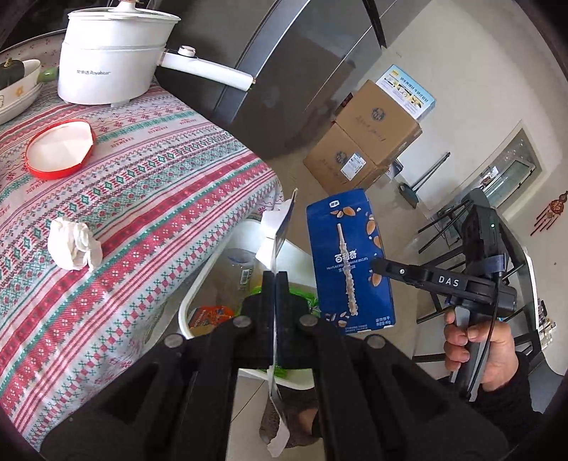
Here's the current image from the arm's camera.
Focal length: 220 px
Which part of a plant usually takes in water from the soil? The roots
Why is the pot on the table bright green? It isn't green; the pot is white.
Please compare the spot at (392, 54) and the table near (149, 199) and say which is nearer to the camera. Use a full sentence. Weighing the spot at (392, 54) against the table near (149, 199) for camera distance, the nearer is the table near (149, 199).
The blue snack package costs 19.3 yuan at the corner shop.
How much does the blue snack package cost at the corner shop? 19.3 yuan
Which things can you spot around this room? There's a pot, a red-rimmed dish, a crumpled tissue, a patterned tablecloth, a bin, a blue package, cardboard boxes and a hand holding a gripper device.
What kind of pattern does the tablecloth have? It has stripes with rows of small geometric motifs in red, pink, green and white.
